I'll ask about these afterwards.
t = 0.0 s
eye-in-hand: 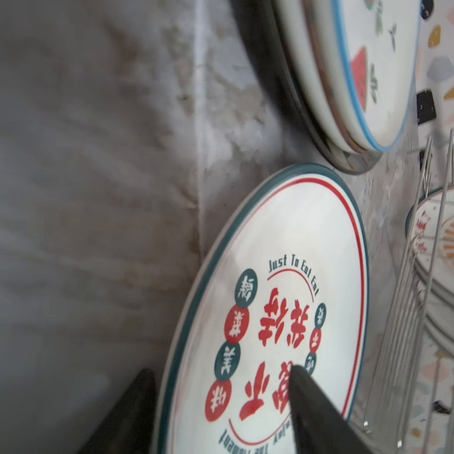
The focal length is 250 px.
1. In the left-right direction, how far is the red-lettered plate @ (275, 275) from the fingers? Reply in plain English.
The lateral shift required before the jaws line up with the red-lettered plate @ (275, 275) is 2.8 centimeters to the right.
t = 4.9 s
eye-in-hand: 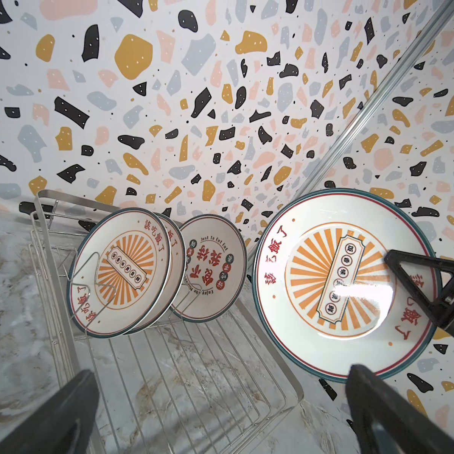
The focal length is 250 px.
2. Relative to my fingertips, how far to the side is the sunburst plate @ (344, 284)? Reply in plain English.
Seen from the wrist camera, the sunburst plate @ (344, 284) is offset from the fingertips by 14.1 centimeters to the right.
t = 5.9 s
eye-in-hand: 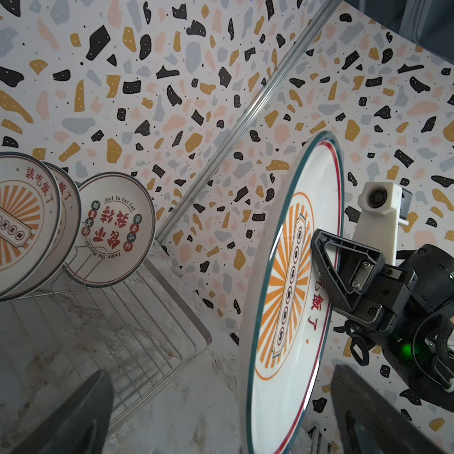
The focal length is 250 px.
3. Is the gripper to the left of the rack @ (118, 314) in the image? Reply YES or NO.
NO.
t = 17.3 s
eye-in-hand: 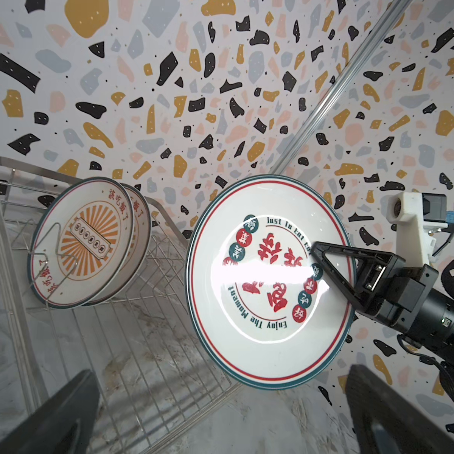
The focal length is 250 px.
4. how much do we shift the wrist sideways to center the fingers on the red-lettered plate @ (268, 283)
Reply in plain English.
The arm's lateral step to align the jaws with the red-lettered plate @ (268, 283) is 4.9 centimeters to the right.
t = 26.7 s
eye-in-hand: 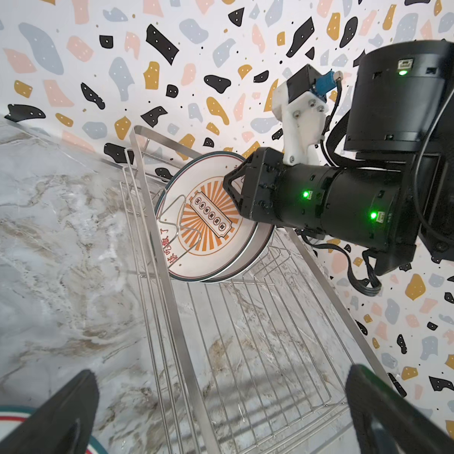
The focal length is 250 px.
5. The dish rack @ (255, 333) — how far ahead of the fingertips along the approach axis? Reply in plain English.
Measured along the approach axis, the fingertips are short of the dish rack @ (255, 333) by 22.9 centimeters.
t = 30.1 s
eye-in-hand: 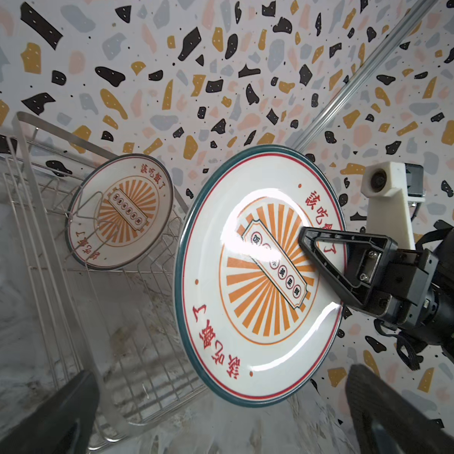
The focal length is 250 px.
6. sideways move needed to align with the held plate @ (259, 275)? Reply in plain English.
Measured sideways from the fingers, the position of the held plate @ (259, 275) is 2.9 centimeters to the right.
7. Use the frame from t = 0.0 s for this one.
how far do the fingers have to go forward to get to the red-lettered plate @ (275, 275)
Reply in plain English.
Measured along the approach axis, the fingertips are short of the red-lettered plate @ (275, 275) by 4.8 centimeters.
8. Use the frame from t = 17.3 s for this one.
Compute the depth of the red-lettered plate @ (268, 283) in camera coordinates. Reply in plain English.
From where the picture was taken, the red-lettered plate @ (268, 283) is about 26.6 centimeters away.
